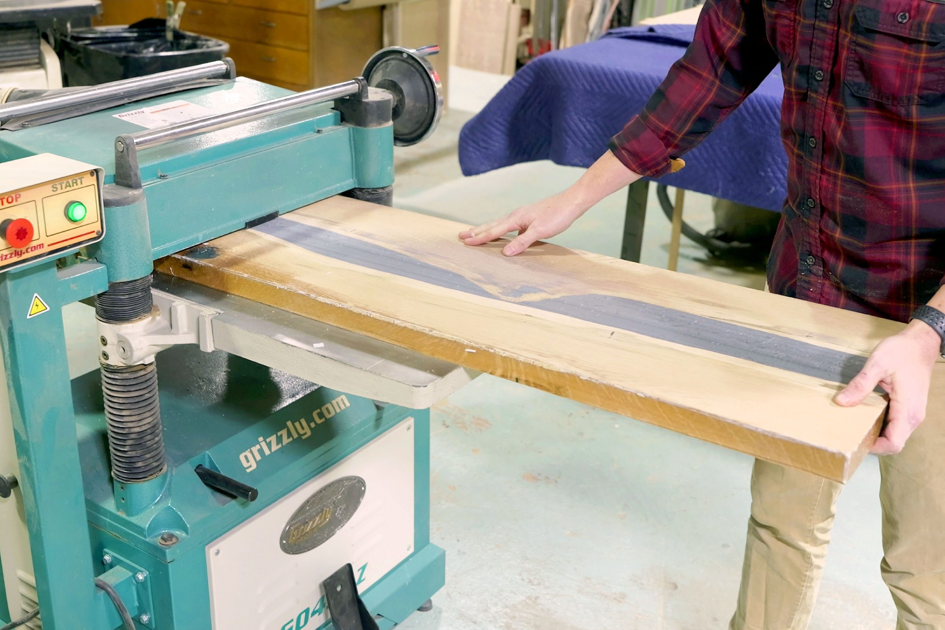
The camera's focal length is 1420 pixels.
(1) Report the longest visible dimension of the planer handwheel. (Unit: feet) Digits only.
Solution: 0.6
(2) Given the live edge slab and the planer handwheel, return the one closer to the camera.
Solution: live edge slab
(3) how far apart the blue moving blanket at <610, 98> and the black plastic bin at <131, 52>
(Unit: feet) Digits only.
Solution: 5.8
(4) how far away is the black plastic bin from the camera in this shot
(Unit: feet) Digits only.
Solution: 15.7
